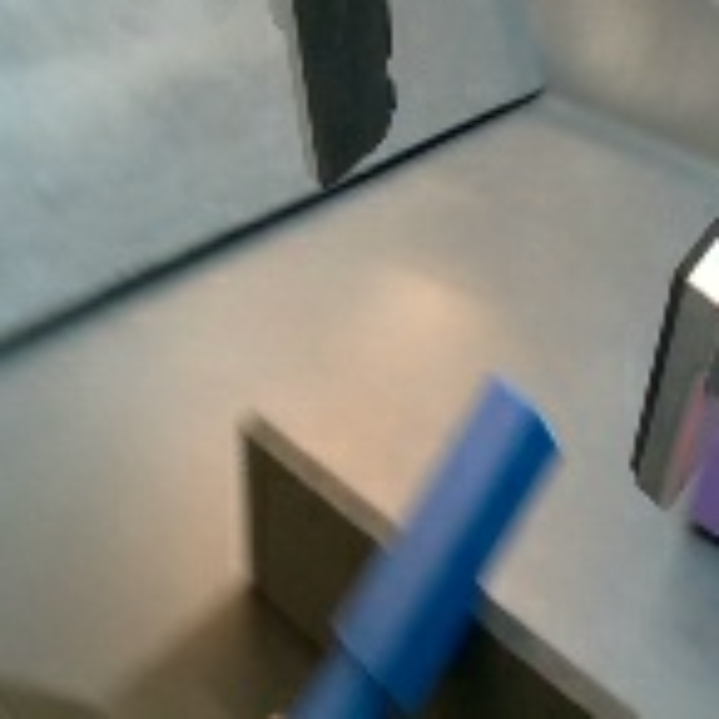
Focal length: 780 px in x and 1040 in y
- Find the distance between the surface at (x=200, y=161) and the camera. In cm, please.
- 39.3 centimetres
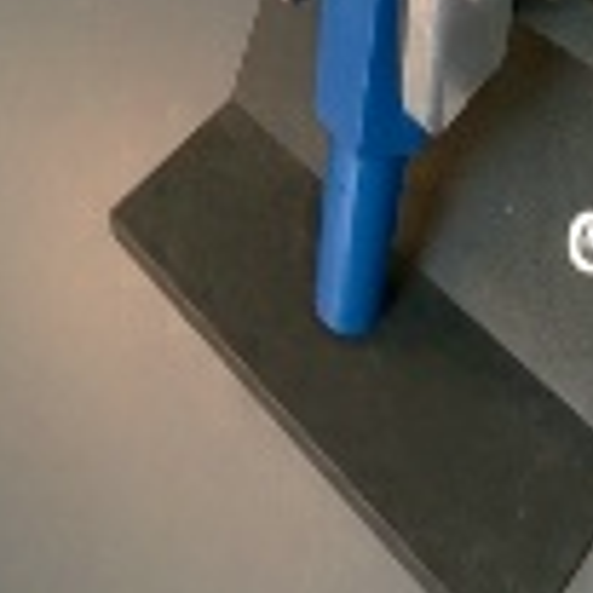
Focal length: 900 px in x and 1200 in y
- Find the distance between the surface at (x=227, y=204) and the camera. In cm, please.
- 21.6 centimetres
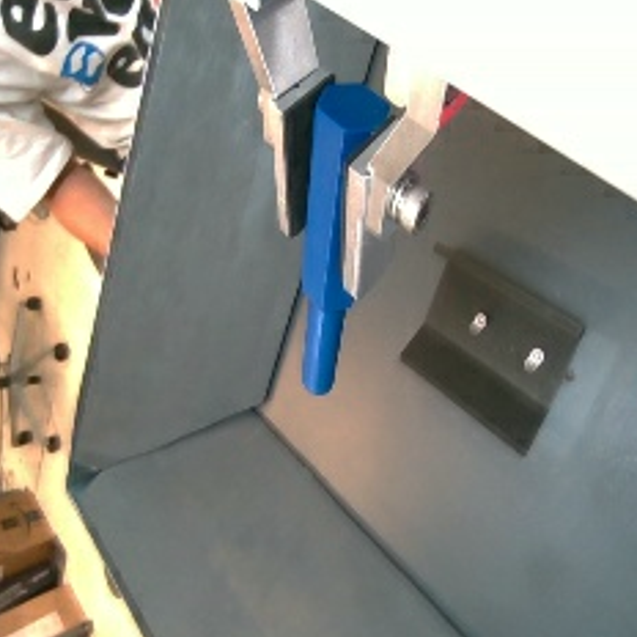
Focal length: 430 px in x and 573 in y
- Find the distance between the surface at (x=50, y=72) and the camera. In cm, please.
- 64.5 centimetres
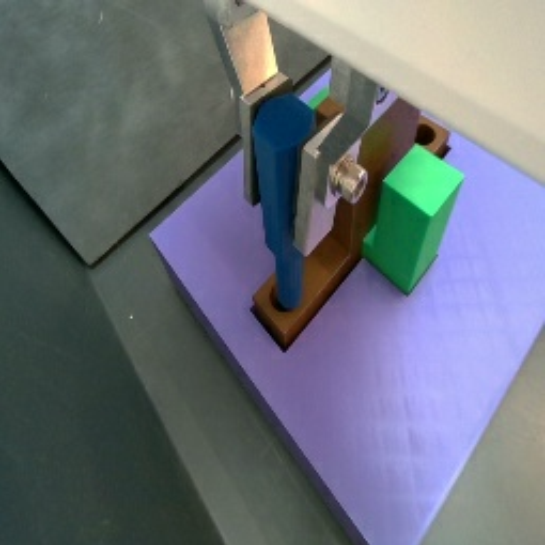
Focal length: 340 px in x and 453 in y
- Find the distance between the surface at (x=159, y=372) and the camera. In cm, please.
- 26.9 centimetres
